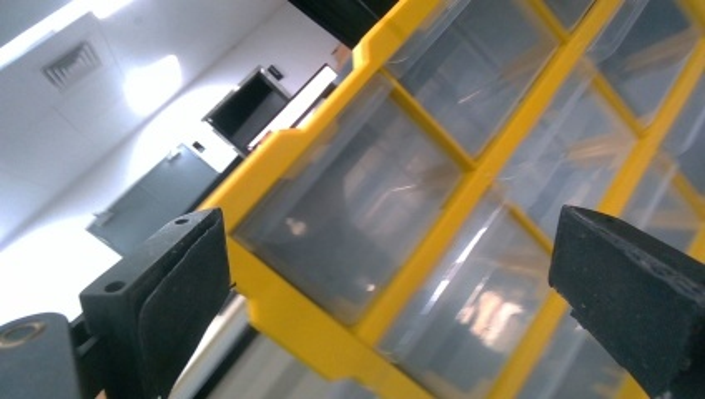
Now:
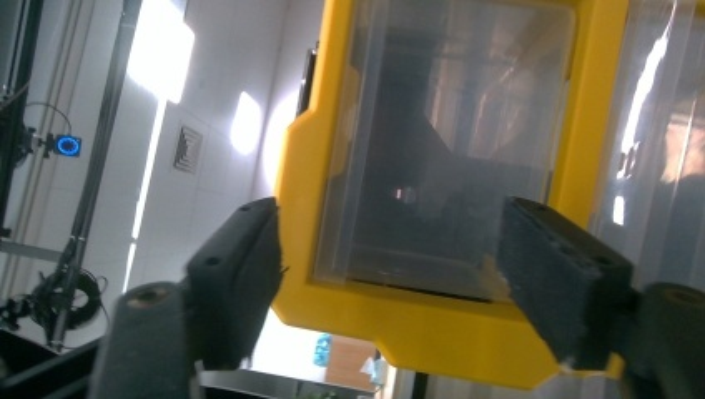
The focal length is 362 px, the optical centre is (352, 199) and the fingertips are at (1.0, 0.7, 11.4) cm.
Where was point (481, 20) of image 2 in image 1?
[408, 141]
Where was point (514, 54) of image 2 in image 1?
[421, 177]
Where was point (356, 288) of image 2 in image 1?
[259, 258]
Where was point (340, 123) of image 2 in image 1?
[312, 150]
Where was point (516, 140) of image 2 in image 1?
[390, 234]
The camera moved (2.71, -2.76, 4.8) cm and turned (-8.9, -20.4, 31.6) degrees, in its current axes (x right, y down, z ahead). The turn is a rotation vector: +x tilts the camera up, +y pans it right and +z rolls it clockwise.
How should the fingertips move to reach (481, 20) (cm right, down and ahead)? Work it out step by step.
Match in image 1: (408, 141)
Lens distortion: small, but the point shifts too little to triangulate reliably
Depth by eye ~ 13.1 cm
Right of the camera = (x - centre x) * depth / focal length = (481 - 352) * 13.1 / 362 = 4.7 cm
Down from the camera = (y - centre y) * depth / focal length = (20 - 199) * 13.1 / 362 = -6.5 cm
Offset = (right, down, depth) - fingertips = (4.7, -6.5, 13.1) - (1.0, 0.7, 11.4) = (3.7, -7.2, 1.7) cm
Between the fingers? no
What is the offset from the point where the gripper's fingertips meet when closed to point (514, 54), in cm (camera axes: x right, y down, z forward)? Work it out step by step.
Match in image 1: (421, 177)
Lens distortion: small
With the camera's turn undone = (421, 177) rotated by (8.9, 20.4, -31.6) degrees = (525, 37)
Parallax in y = 37 - 54 = -17 px
Pixels from centre = 37 - 199 = -162 px
Depth = (focal length * move down - pixels from centre * move ahead) / parallax = (362 * (-2.76) - (-162) * 4.8) / (-17) = (-999.12 - (-777.6)) / (-17) = -221.52 / (-17) = 13.0 cm
Right of the camera = (x - centre x) * depth / focal length = (514 - 352) * 13.0 / 362 = 5.8 cm
Down from the camera = (y - centre y) * depth / focal length = (54 - 199) * 13.0 / 362 = -5.2 cm
Offset = (right, down, depth) - fingertips = (5.8, -5.2, 13.0) - (1.0, 0.7, 11.4) = (4.8, -5.9, 1.6) cm
Between the fingers? no
